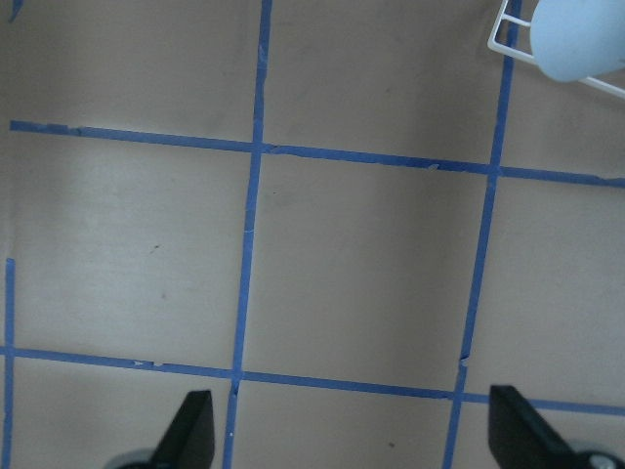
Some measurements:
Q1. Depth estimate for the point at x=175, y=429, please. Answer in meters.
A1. 0.120

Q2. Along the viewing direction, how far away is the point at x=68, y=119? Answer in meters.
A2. 0.453

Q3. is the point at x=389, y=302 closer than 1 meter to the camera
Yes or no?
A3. Yes.

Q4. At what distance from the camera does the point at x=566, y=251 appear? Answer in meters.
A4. 0.464

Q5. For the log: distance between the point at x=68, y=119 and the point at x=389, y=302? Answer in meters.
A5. 0.373

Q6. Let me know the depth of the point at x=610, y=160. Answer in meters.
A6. 0.451

